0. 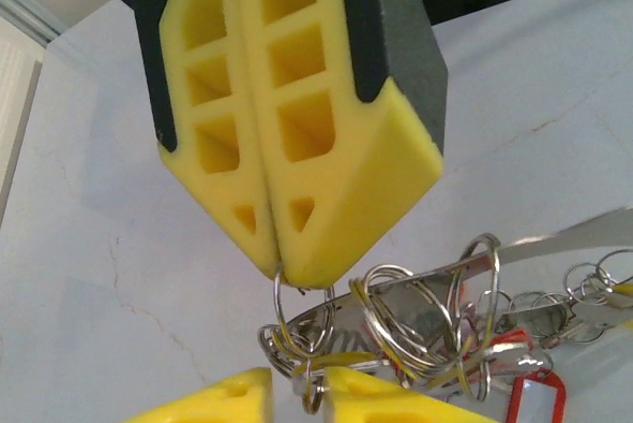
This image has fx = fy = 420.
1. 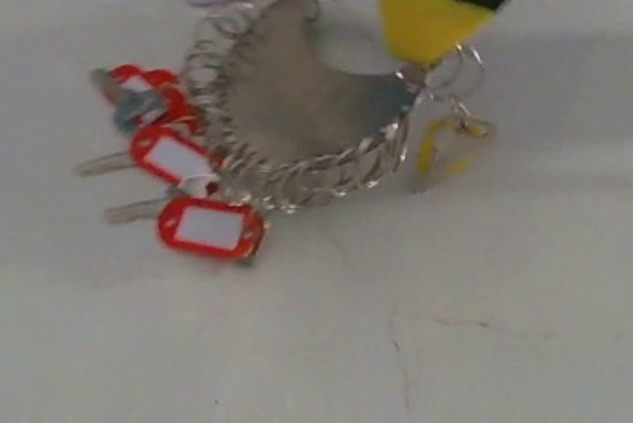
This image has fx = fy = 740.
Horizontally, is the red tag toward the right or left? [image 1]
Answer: Left.
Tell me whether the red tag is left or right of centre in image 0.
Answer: Right.
